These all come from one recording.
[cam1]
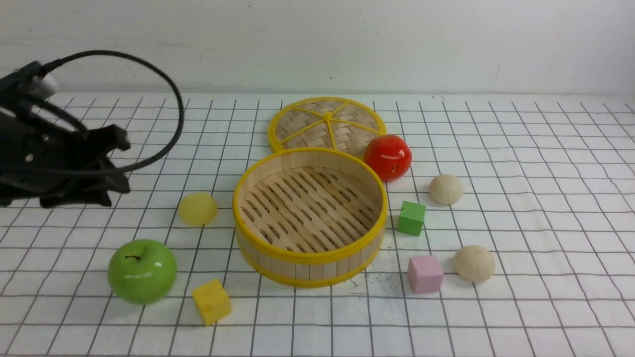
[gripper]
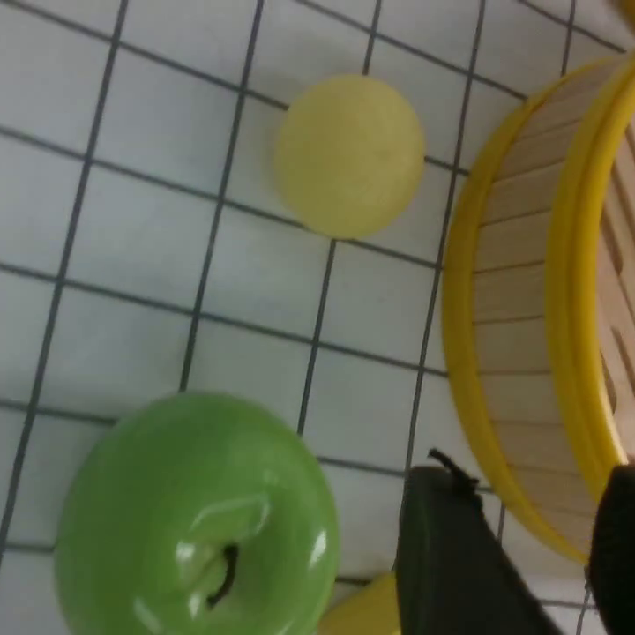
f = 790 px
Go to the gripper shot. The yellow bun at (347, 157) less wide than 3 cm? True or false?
false
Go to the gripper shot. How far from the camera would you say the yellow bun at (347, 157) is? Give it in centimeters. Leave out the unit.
27.4
